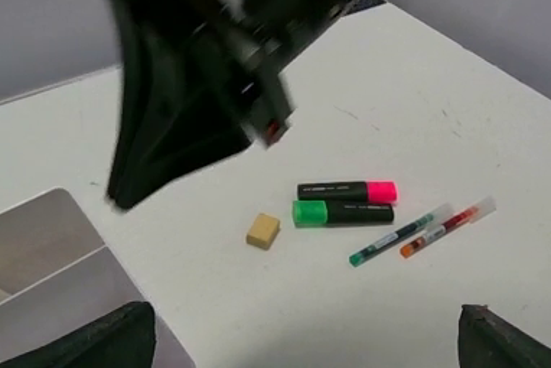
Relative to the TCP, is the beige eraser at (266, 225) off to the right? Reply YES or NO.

NO

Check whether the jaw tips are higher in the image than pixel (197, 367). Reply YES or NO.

YES

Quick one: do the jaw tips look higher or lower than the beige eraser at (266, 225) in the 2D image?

lower

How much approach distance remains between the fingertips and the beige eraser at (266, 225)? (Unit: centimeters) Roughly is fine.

29 centimeters

